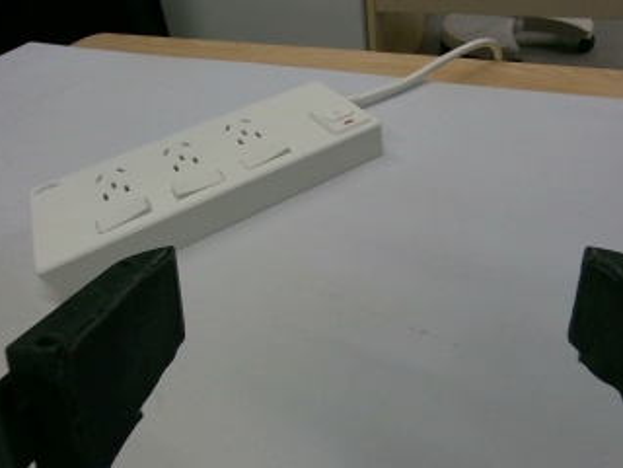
Roughly how long would you say the white power strip @ 168,192 is? Round it.
=> About 21 centimetres.
What is the true 3D distance from the switch @ 135,209 to the white power strip @ 168,192? Round it.
=> About 2 centimetres.
